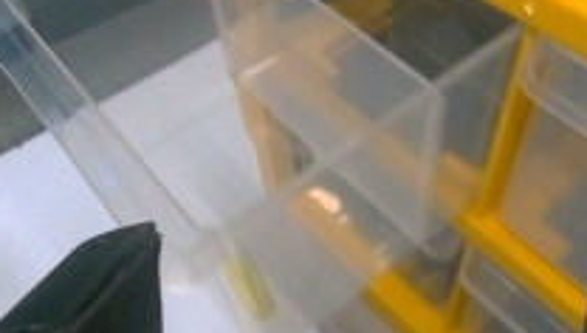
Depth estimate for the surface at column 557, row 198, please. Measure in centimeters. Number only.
18.2
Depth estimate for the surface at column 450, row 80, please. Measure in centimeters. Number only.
14.7
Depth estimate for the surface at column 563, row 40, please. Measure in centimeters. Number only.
14.3
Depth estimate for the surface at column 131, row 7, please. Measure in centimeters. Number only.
22.3
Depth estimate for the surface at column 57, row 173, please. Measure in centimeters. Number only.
40.3
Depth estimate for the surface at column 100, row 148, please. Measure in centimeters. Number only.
14.9
